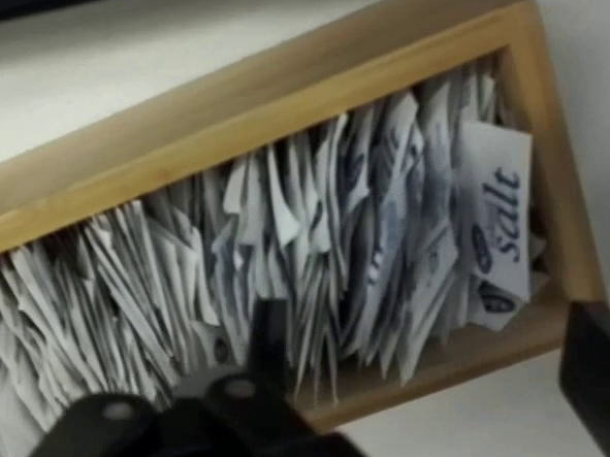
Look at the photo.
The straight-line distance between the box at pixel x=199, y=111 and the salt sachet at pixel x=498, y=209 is 75 mm.
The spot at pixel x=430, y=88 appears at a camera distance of 177 mm.
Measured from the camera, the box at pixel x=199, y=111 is 186 mm away.
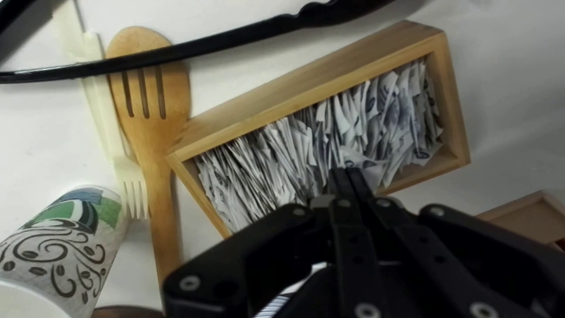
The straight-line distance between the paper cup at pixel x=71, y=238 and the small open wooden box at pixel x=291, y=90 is 183 mm.
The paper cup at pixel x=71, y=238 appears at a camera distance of 225 mm.
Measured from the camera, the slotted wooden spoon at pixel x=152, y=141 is 255 mm away.
